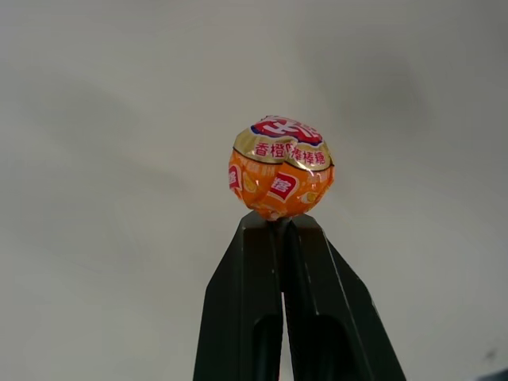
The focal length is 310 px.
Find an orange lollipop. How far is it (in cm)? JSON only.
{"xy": [280, 168], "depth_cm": 7.7}
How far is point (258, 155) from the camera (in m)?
0.079
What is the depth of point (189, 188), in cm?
13.5
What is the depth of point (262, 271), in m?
0.068
